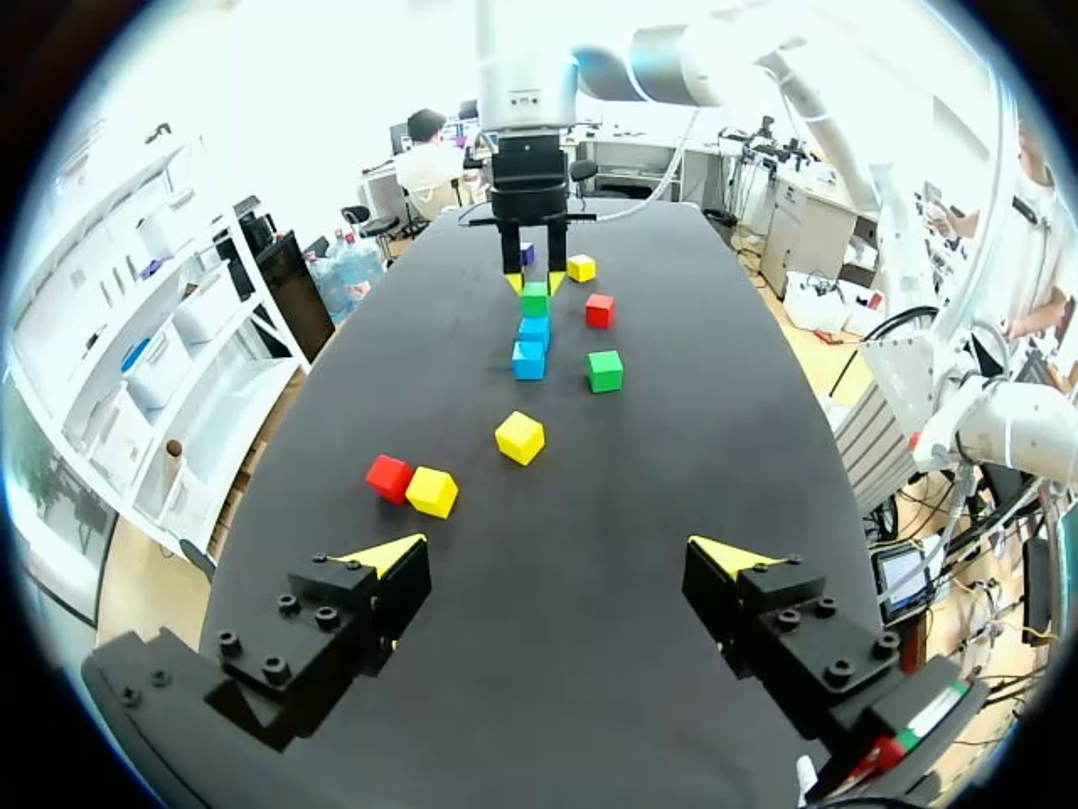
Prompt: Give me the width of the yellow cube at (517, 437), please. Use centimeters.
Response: approximately 4.0 cm

